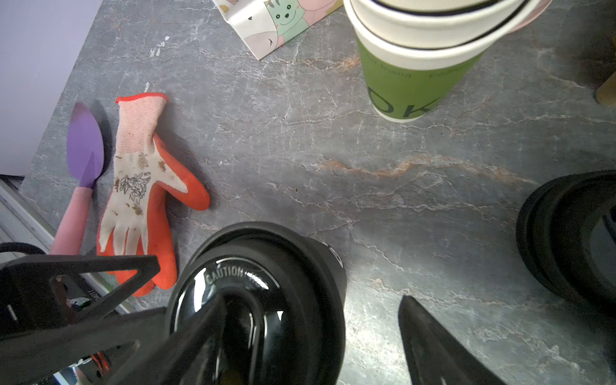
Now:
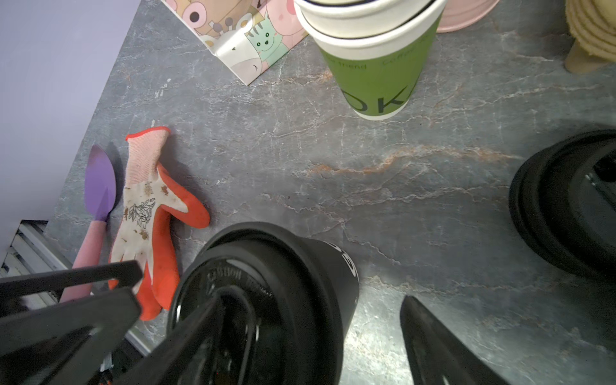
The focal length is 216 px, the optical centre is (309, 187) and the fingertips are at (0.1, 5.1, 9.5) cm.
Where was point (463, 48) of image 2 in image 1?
[496, 59]
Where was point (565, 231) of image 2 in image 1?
[570, 263]
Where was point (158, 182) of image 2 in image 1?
[154, 156]
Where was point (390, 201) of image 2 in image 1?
[400, 208]
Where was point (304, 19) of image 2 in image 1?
[354, 14]
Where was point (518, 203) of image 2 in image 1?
[527, 228]
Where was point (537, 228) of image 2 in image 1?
[542, 255]
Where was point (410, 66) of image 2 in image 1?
[452, 80]
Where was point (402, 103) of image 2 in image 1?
[428, 110]
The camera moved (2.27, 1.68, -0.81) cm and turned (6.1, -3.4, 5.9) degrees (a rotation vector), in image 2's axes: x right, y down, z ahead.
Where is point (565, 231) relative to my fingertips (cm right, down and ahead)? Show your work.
Match in image 1: (570, 263)
Lens distortion: small
With the camera's turn undone = (570, 263) rotated by (-6.1, 3.4, -5.9) degrees = (625, 266)
Parallax in x = 625 - 565 = 60 px
Pixels from centre = 625 - 309 = 316 px
Depth = (focal length · move right - pixels from centre · move ahead) / parallax = (216 · 2.27 - 316 · (-0.81)) / 60 = (490.32 - (-255.96)) / 60 = 746.28 / 60 = 12.4 cm
Right of the camera = (x - centre x) · depth / focal length = (565 - 309) · 12.4 / 216 = 14.7 cm
Down from the camera = (y - centre y) · depth / focal length = (231 - 187) · 12.4 / 216 = 2.5 cm
Offset = (right, down, depth) - fingertips = (14.7, 2.5, 12.4) - (0.1, 5.1, 9.5) = (14.6, -2.6, 2.9) cm
Between the fingers? no
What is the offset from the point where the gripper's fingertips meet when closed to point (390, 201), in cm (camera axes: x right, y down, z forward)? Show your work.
Match in image 1: (400, 208)
Lens distortion: small
With the camera's turn undone = (400, 208) rotated by (-6.1, 3.4, -5.9) degrees = (420, 222)
Parallax in x = 420 - 390 = 30 px
Pixels from centre = 420 - 309 = 111 px
Depth = (focal length · move right - pixels from centre · move ahead) / parallax = (216 · 2.27 - 111 · (-0.81)) / 30 = (490.32 - (-89.91)) / 30 = 580.23 / 30 = 19.3 cm
Right of the camera = (x - centre x) · depth / focal length = (390 - 309) · 19.3 / 216 = 7.2 cm
Down from the camera = (y - centre y) · depth / focal length = (201 - 187) · 19.3 / 216 = 1.3 cm
Offset = (right, down, depth) - fingertips = (7.2, 1.3, 19.3) - (0.1, 5.1, 9.5) = (7.1, -3.8, 9.8) cm
Between the fingers? no
